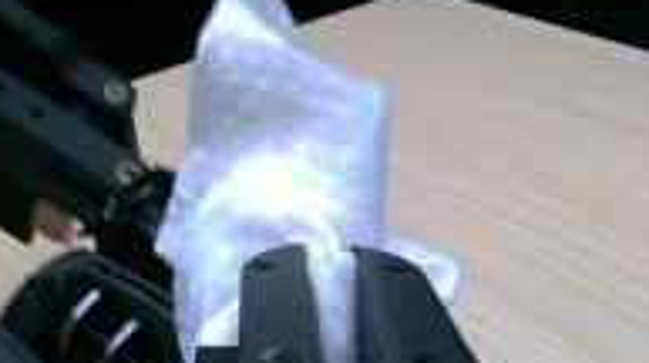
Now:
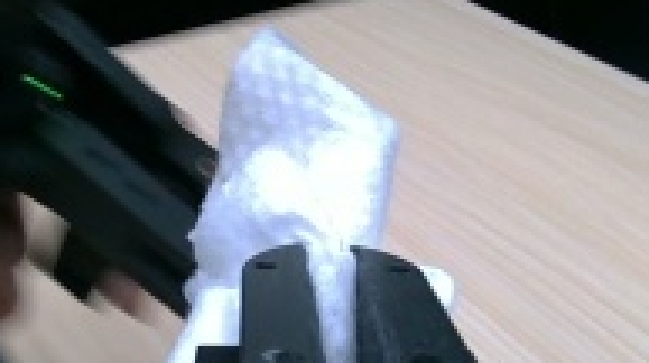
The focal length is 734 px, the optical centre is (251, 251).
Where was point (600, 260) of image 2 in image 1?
[609, 230]
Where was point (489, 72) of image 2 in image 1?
[489, 61]
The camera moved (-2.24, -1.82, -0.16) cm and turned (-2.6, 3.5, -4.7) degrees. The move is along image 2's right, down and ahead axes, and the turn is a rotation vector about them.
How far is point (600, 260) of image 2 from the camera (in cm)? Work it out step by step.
Same point in image 1: (609, 230)
Lens distortion: small
Corrected for the turn = (609, 230) rotated by (2.6, -3.5, 4.7) degrees = (557, 225)
Parallax in x = 557 - 600 = -43 px
Pixels from centre = 557 - 251 = 306 px
Depth = (focal length × move right - pixels from centre × move ahead) / parallax = (734 × (-2.24) - 306 × (-0.16)) / (-43) = (-1644.16 - (-48.96)) / (-43) = -1595.2 / (-43) = 37.1 cm
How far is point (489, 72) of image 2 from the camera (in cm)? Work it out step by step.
Same point in image 1: (489, 61)
Lens distortion: small
Corrected for the turn = (489, 61) rotated by (2.6, -3.5, 4.7) degrees = (459, 47)
Parallax in x = 459 - 489 = -30 px
Pixels from centre = 459 - 251 = 208 px
Depth = (focal length × move right - pixels from centre × move ahead) / parallax = (734 × (-2.24) - 208 × (-0.16)) / (-30) = (-1644.16 - (-33.28)) / (-30) = -1610.88 / (-30) = 53.7 cm
